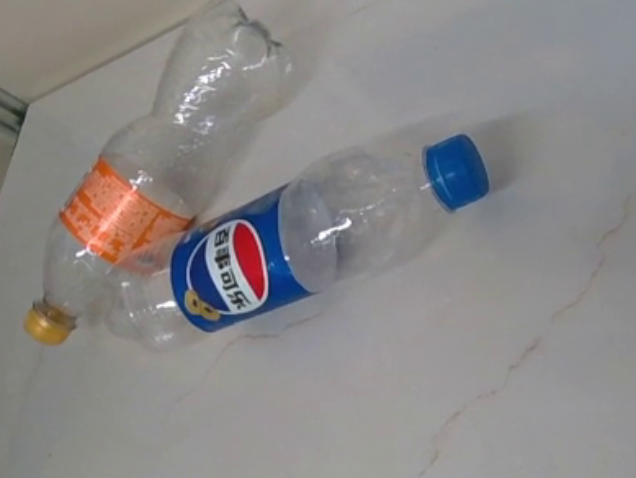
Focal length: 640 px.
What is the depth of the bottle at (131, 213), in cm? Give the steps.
True span: about 25.6 cm
Edges: (44, 343), (260, 23)
Span in the image = sqrt((260 - 44)^2 + (343 - 23)^2) = 386 px
Depth = focal length * true span / span in the image = 640 * 25.6 / 386 = 42.4 cm
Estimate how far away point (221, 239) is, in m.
0.327
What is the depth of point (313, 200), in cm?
30.9
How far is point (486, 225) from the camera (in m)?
0.305
